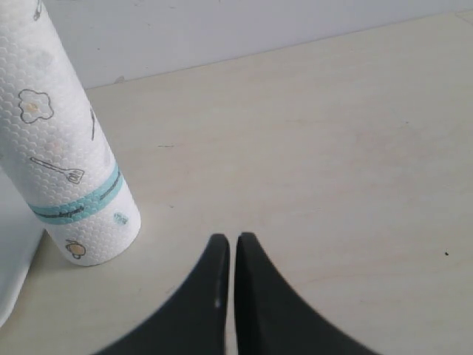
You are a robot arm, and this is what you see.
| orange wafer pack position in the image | not in the image |
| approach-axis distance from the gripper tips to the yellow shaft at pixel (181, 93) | not visible |
| roll pixel | (63, 148) |
